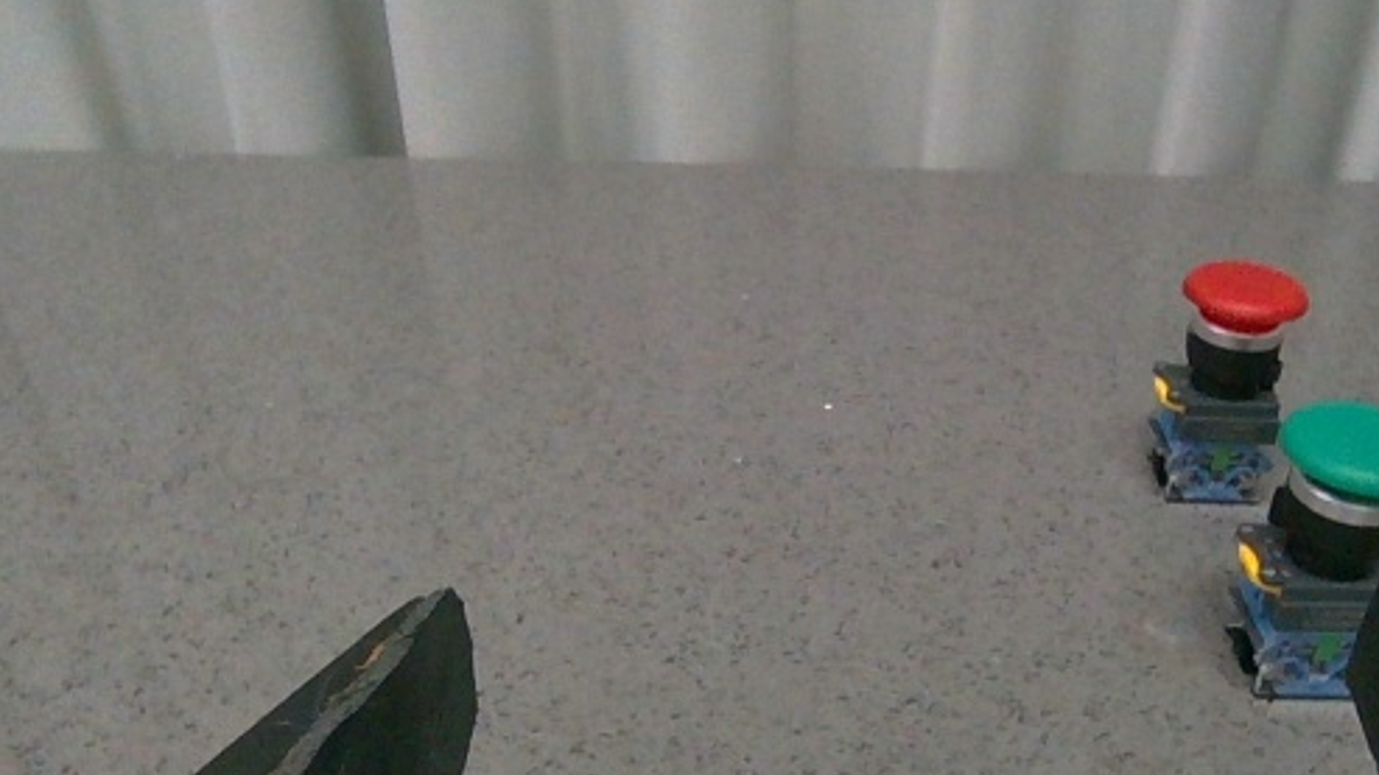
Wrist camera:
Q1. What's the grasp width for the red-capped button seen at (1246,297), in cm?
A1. Somewhere near 3.6 cm.

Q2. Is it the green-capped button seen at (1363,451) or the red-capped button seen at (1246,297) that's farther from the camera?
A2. Looks like the red-capped button.

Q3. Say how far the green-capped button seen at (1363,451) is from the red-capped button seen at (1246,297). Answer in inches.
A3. The distance is about 3.6 in.

